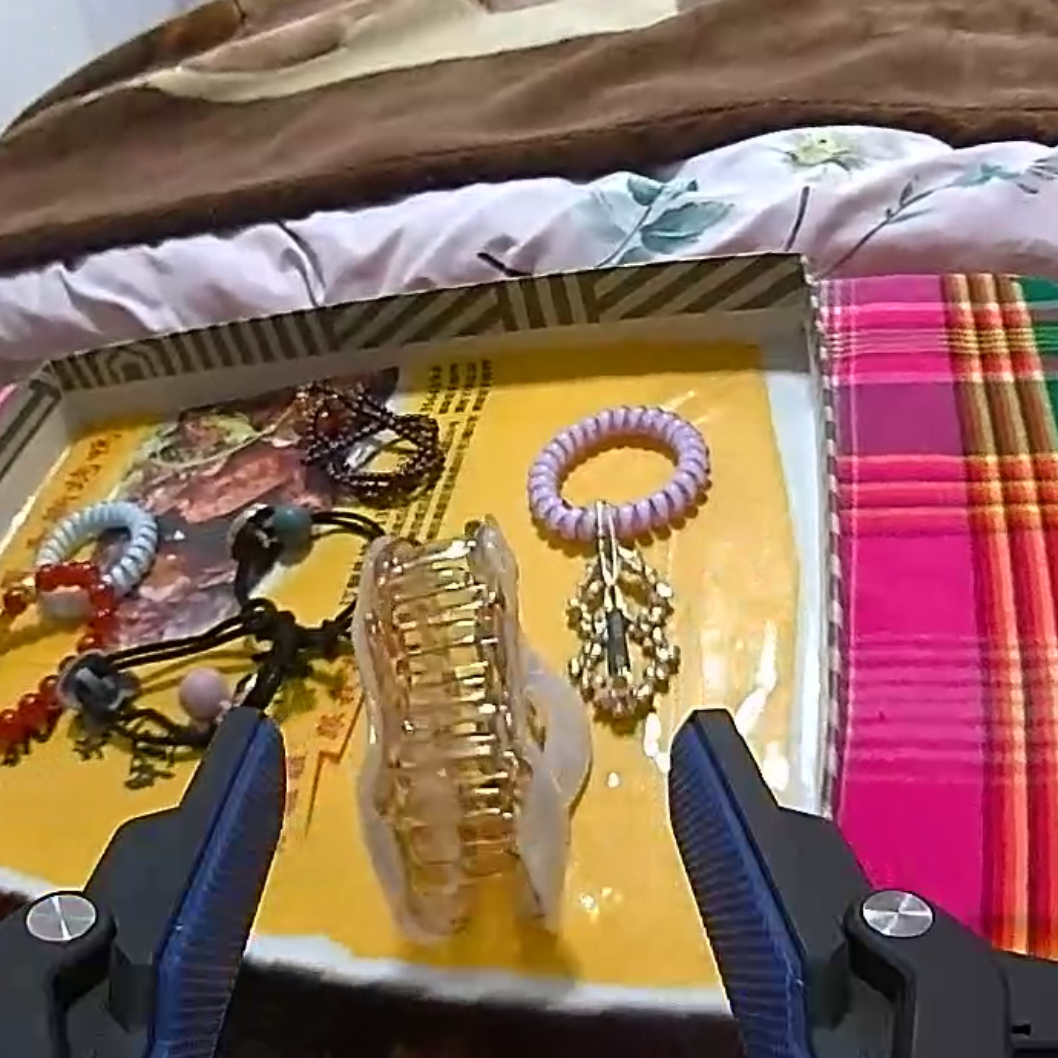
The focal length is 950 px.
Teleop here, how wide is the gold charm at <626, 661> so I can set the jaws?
Probably around 2.5 centimeters.
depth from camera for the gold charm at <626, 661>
Around 22.7 centimeters.
